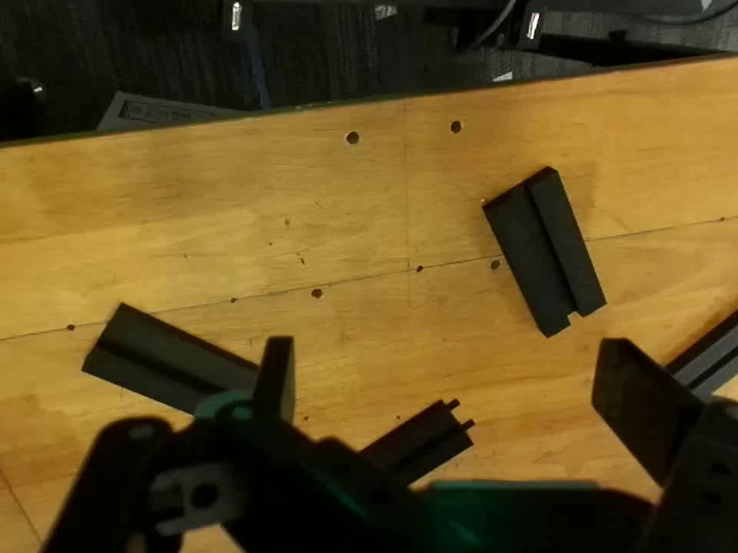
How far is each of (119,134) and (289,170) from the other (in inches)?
4.72

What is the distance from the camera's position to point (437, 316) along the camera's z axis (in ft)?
1.666

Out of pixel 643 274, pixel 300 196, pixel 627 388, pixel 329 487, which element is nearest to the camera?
pixel 329 487

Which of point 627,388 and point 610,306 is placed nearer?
point 627,388

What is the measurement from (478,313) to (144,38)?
89.2cm

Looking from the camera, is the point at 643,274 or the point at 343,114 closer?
the point at 343,114

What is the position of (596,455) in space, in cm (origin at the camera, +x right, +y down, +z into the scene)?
(25.2, 19.9, 63.9)

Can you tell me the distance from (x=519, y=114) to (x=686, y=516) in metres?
0.401

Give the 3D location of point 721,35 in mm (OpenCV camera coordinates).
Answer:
(782, -537, 1302)

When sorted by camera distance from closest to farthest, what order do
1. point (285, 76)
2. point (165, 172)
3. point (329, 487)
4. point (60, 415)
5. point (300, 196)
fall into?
point (329, 487)
point (165, 172)
point (300, 196)
point (60, 415)
point (285, 76)

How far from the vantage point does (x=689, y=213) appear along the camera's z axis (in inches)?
20.41

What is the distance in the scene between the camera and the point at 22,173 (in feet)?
1.236

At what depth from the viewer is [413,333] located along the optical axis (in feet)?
1.674

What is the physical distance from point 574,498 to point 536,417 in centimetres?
53.0

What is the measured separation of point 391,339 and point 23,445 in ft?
1.090

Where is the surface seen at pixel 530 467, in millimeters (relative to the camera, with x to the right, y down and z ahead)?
(176, 209, 626)

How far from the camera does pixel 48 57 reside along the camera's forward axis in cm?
102.6

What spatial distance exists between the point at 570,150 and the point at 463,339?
0.616 feet

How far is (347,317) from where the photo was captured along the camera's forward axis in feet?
1.599

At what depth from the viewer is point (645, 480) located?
0.678 m

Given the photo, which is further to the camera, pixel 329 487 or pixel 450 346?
pixel 450 346

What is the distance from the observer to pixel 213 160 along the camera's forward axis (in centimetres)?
40.2

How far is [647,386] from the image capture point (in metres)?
0.139
